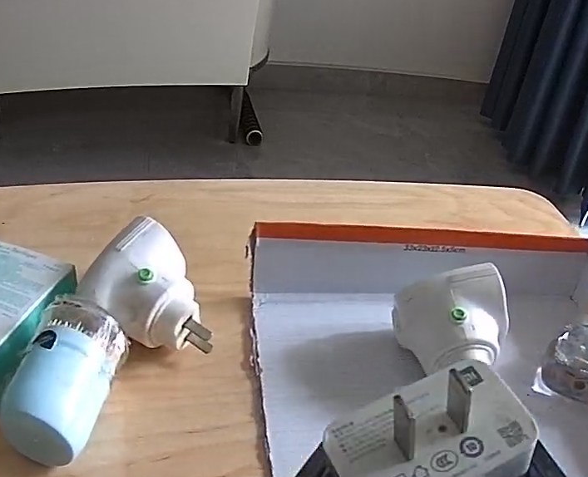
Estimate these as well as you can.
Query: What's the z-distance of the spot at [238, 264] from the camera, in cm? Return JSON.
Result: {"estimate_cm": 40}
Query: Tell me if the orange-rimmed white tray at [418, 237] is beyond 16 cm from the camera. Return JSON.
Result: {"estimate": true}
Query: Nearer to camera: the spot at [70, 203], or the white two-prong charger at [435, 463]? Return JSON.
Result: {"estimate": "white two-prong charger at [435, 463]"}
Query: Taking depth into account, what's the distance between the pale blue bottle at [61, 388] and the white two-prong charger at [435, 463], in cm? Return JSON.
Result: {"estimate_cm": 19}
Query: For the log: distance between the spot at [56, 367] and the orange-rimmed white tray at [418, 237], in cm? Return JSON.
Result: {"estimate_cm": 22}
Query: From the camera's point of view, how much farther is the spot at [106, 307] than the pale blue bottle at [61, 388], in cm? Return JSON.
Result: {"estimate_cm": 6}
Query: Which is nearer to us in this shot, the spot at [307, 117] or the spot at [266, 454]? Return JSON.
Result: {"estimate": "spot at [266, 454]"}
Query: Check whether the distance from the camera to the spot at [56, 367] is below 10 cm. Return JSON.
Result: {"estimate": false}
